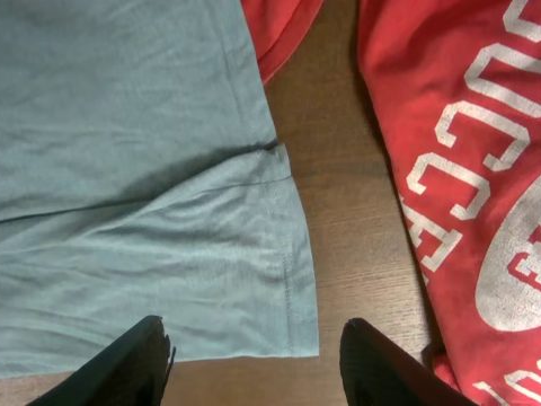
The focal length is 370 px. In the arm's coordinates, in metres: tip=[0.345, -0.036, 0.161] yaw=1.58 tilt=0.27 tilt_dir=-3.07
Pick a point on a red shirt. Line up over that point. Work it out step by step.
Red shirt: pixel (505, 169)
Spot straight below the gripper: (257, 214)
Gap right in the picture ~ 0.147 m
Gap up in the picture ~ 0.036 m
Picture right, in the arm's axes = (cos(yaw), sin(yaw)) = (cos(1.58), sin(1.58)) = (-0.009, 1.000)
Picture up, in the arm's axes = (-sin(yaw), cos(yaw)) = (-1.000, -0.009)
Move = gap right * picture right + gap up * picture up = 0.147 * (-0.009, 1.000) + 0.036 * (-1.000, -0.009) = (-0.037, 0.147) m
Target = tip + move = (0.345, -0.036) + (-0.037, 0.147) = (0.308, 0.111) m
Distance to move = sqrt((-0.037)**2 + 0.147**2) = 0.152 m
Lined up already (within 0.02 m)? 0.152 >= 0.02, so no
